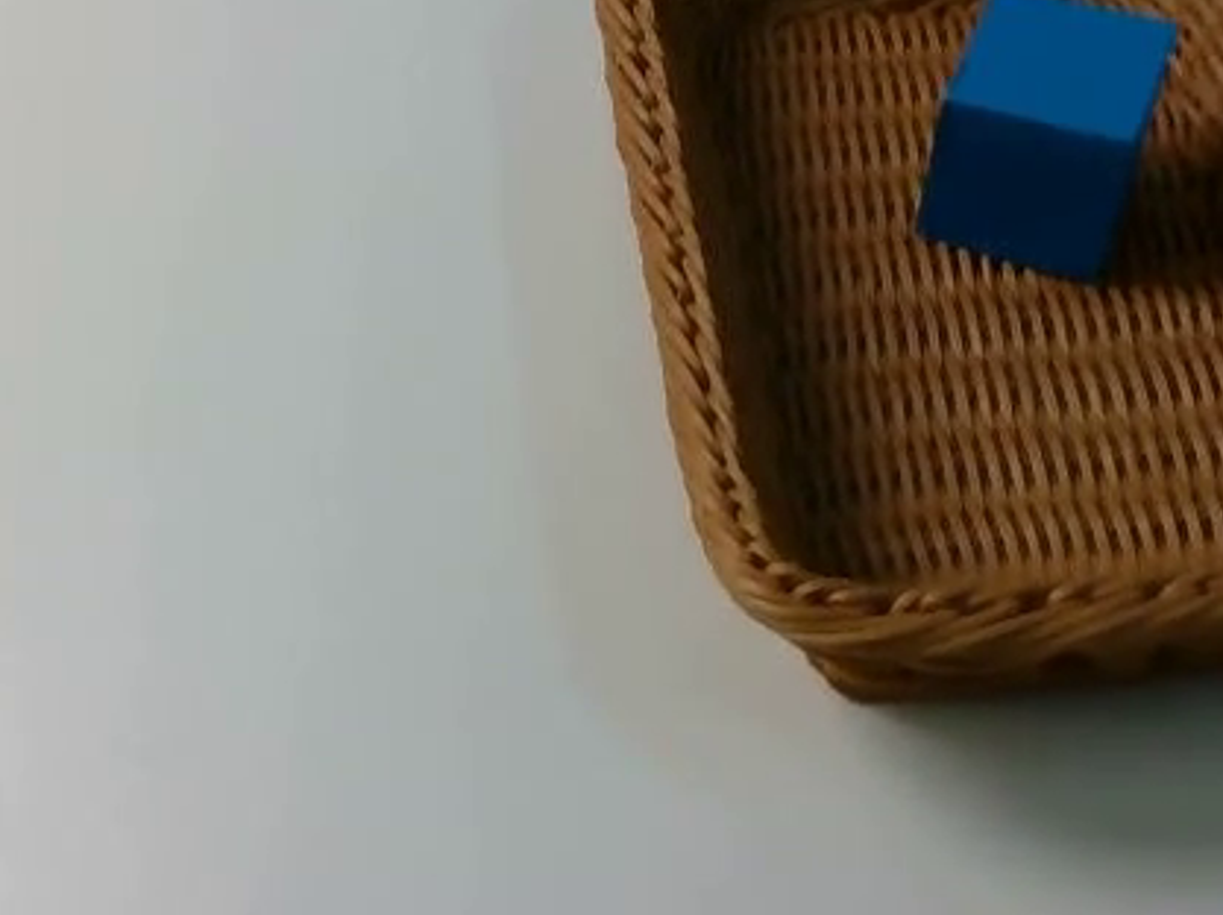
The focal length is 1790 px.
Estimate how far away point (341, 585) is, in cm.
47.0
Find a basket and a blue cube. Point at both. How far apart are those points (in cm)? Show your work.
Basket: pixel (661, 236), depth ≈ 44.5 cm
Blue cube: pixel (1042, 124), depth ≈ 45.7 cm
Offset in the image plane ≈ 10.2 cm
Depth offset = 45.7 − 44.5 = 1.2 cm
Distance = √(offset in the image plane² + depth offset²) = √(10.2² + 1.2²) = 10.3 cm
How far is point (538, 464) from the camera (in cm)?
48.7
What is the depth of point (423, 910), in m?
0.42
